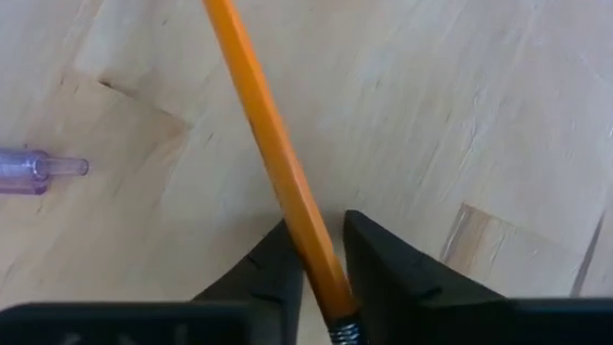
The distance between the lens and the spot at x=186, y=164 is 0.109 metres.
The distance from the camera to the spot at x=397, y=257 is 0.076 metres.
The range from the camera to the metal ferrule seen at x=348, y=337 is 0.082 metres.
From the viewpoint of this photo, the spot at x=451, y=106 is 0.115 metres away.
The z-distance from the camera to the spot at x=114, y=239 is 0.106 metres.
The distance from the camera to the spot at x=109, y=101 is 0.108 metres.
